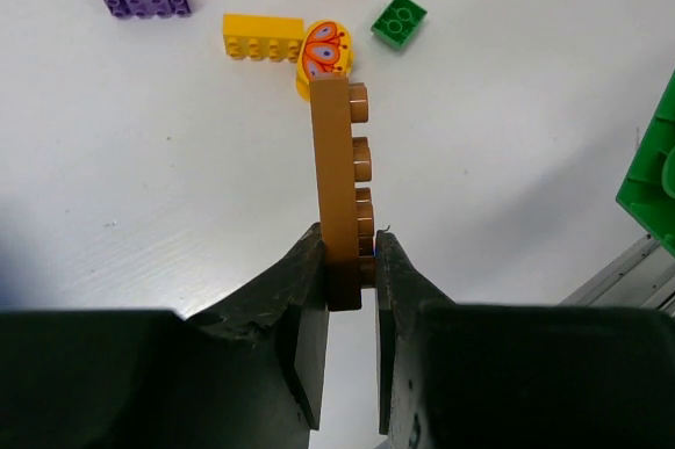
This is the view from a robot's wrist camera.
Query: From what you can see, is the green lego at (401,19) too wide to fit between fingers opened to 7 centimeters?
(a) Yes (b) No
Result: b
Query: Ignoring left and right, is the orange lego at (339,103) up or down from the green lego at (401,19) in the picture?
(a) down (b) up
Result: a
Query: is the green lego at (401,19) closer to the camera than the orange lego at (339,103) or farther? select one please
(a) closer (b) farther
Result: b
